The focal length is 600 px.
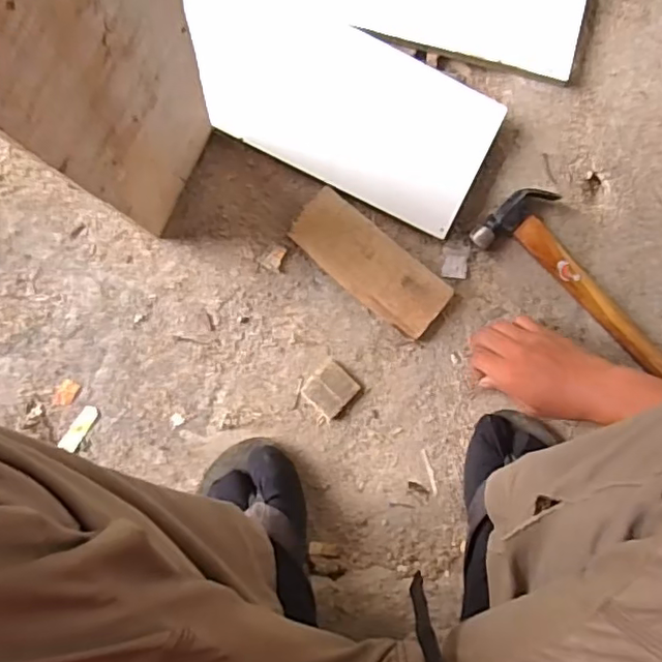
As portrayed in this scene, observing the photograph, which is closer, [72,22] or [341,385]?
[72,22]

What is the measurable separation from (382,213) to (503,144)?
0.489ft

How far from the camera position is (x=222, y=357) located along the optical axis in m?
0.615

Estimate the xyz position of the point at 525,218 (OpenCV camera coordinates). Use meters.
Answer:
(0.199, -0.114, 0.589)

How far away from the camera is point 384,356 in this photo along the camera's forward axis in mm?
622

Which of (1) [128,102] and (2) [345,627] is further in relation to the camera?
(2) [345,627]

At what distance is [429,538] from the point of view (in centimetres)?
62.3

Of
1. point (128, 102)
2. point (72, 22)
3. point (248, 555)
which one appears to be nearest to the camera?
point (72, 22)

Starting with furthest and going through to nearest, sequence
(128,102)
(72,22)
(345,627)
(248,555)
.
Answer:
(345,627)
(248,555)
(128,102)
(72,22)

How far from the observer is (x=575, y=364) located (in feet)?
1.716

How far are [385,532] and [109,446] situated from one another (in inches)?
11.50

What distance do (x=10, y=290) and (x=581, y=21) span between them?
0.637 metres

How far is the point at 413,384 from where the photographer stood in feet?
2.045

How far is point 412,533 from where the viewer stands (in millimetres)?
622

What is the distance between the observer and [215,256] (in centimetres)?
61.1

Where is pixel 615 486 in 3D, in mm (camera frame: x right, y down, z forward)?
(149, 81, 304)

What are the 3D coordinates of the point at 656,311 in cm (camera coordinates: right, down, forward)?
(35.3, -2.1, 62.2)

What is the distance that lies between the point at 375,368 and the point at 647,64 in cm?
43.7

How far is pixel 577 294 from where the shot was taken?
0.604 metres

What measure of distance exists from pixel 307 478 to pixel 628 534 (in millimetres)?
374

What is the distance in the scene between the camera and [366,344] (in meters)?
0.620

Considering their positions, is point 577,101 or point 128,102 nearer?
point 128,102

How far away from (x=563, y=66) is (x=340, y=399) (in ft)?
1.351
